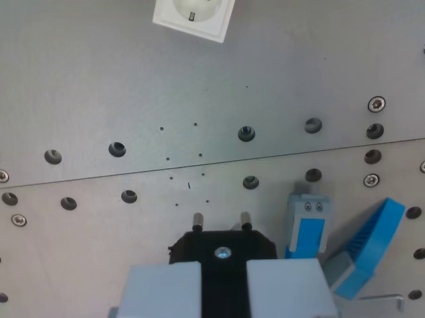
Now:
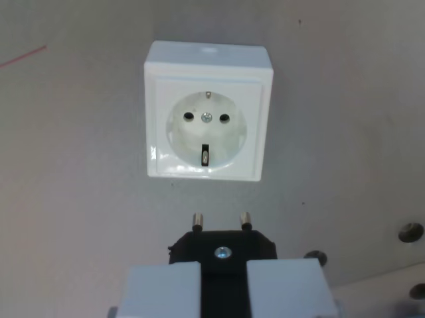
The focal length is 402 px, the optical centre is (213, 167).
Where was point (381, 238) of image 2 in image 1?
[294, 125]
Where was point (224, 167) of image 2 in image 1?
[202, 24]
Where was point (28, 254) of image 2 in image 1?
[46, 84]
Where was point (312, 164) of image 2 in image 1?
[258, 58]
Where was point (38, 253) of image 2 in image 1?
[53, 85]
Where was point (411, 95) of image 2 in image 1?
[328, 21]
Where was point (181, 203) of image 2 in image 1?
[165, 68]
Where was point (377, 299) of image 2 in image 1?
[284, 176]
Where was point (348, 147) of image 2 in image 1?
[283, 50]
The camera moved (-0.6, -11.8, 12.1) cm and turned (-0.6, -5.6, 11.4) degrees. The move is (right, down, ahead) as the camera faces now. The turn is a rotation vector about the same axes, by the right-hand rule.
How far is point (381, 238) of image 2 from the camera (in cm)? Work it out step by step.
Same point in image 1: (294, 125)
Lens distortion: small
With the camera's turn undone = (294, 125) rotated by (0.6, 5.6, -11.4) degrees = (325, 100)
Shift in y = 100 - 238 = -138 px
Pixels from centre = 100 - 167 = -67 px
Depth = (focal length * move down - pixels from centre * move ahead) / shift = (402 * (-11.8) - (-67) * 12.1) / (-138) = (-4743.6 - (-810.7)) / (-138) = -3932.9 / (-138) = 28.5 cm
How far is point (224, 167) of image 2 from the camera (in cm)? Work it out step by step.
Same point in image 1: (202, 24)
Lens distortion: small
With the camera's turn undone = (202, 24) rotated by (0.6, 5.6, -11.4) degrees = (213, 21)
Shift in y = 21 - 167 = -146 px
Pixels from centre = 21 - 167 = -146 px
Depth = (focal length * move down - pixels from centre * move ahead) / shift = (402 * (-11.8) - (-146) * 12.1) / (-146) = (-4743.6 - (-1766.6)) / (-146) = -2977 / (-146) = 20.4 cm
